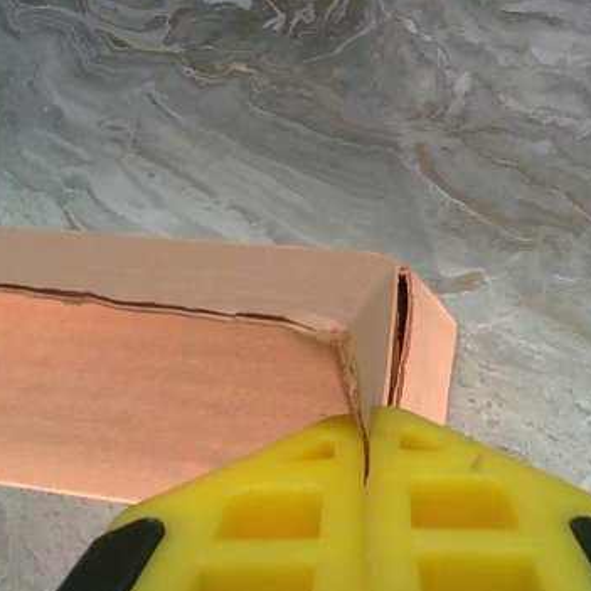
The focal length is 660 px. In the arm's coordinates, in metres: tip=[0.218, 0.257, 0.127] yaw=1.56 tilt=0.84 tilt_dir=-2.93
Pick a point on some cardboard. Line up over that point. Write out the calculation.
Cardboard: at (93, 366)
Spot straight below the gripper: (455, 449)
Gap right in the picture ≈ -0.041 m
Gap up in the picture ≈ 0.013 m
Picture right, in the arm's axes = (cos(yaw), sin(yaw)) = (cos(1.56), sin(1.56)) = (0.011, 1.000)
Picture up, in the arm's axes = (-sin(yaw), cos(yaw)) = (-1.000, 0.011)
Move = gap right × picture right + gap up × picture up = -0.041 × (0.011, 1.000) + 0.013 × (-1.000, 0.011) = (-0.013, -0.041) m
Target = tip + move = (0.218, 0.257) + (-0.013, -0.041) = (0.205, 0.216) m
Length of the move = √((-0.013)² + (-0.041)²) = 0.043 m
Lined up already (within 0.02 m)? 0.043 ≥ 0.02, so no
